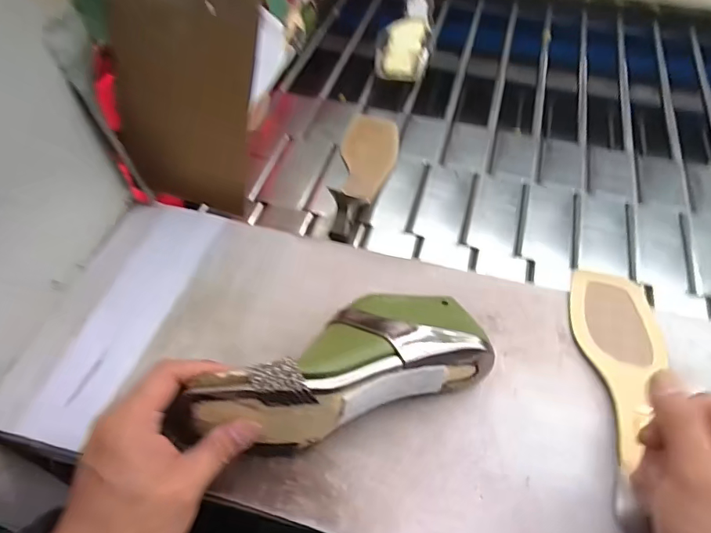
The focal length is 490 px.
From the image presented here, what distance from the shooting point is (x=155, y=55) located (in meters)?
0.405

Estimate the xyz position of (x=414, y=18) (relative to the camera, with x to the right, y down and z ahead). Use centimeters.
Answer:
(9.1, -37.9, 74.1)

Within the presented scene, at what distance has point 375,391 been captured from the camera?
349 mm

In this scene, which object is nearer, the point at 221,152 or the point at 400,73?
the point at 221,152

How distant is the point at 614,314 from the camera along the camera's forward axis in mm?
435

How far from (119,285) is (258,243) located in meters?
0.130

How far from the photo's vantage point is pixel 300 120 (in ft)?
2.395

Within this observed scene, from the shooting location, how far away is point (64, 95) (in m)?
0.403

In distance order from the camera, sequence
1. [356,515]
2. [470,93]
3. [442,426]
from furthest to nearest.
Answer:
[470,93], [442,426], [356,515]

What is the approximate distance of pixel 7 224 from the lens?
14.81 inches

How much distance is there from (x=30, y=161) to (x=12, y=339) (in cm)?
14.2

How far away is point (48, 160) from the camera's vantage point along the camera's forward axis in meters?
0.401

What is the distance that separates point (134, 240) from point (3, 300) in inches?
4.78

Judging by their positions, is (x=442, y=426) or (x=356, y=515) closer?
(x=356, y=515)

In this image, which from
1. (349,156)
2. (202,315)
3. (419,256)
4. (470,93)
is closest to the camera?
(202,315)

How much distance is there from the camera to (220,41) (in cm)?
41.4

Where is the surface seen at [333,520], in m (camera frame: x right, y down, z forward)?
(-0.015, 0.177, 0.344)

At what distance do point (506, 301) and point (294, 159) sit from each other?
1.136ft

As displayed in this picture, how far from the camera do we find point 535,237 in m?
0.567

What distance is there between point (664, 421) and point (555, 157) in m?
0.457

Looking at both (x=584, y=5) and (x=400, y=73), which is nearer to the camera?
(x=400, y=73)

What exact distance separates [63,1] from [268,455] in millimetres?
390

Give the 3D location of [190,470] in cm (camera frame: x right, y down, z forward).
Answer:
(-10.1, 12.6, 30.9)
